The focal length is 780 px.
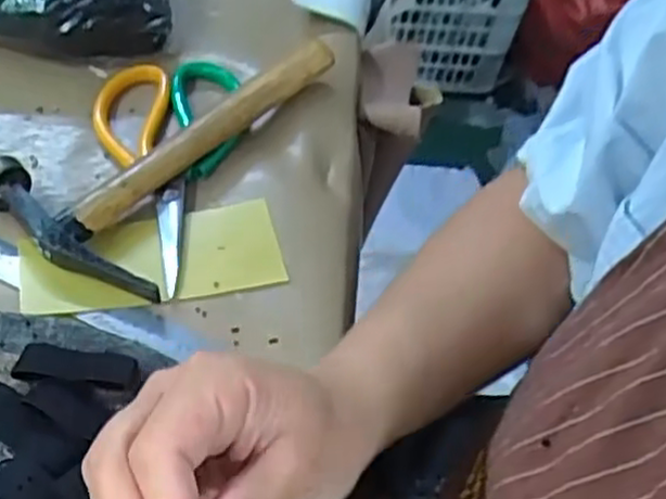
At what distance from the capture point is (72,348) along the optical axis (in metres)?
0.397

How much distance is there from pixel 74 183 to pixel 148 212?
0.062 meters

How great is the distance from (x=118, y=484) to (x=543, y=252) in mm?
249

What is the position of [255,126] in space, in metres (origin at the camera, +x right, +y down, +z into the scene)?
(-0.054, -0.078, 0.523)

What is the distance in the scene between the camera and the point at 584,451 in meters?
0.273

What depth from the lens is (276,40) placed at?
23.85 inches

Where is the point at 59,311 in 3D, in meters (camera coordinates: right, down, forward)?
(-0.160, 0.035, 0.434)

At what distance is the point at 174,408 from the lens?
0.230 meters

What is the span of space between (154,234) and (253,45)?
0.198 m

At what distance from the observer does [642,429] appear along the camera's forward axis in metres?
0.258

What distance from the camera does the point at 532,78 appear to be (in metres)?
1.793

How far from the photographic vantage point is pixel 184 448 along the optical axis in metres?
0.220

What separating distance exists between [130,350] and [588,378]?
0.229m

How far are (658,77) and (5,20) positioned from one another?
1.417 ft

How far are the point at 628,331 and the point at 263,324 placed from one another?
0.213 meters

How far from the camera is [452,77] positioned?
168.1 centimetres

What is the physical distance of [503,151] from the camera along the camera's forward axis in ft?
5.377

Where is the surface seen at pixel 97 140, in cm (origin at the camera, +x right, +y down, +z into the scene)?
(-16.3, -7.4, 52.8)
